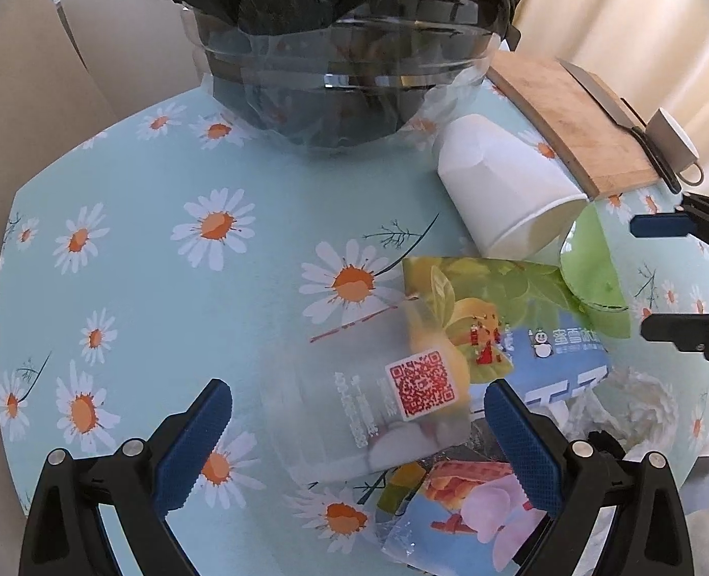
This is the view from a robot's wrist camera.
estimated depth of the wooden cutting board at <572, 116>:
26.3cm.
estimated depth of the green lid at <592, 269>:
14.3cm.
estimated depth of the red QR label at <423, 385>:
9.9cm.
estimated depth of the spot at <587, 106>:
28.4cm.
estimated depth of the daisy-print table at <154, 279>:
17.2cm.
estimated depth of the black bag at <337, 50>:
11.9cm.
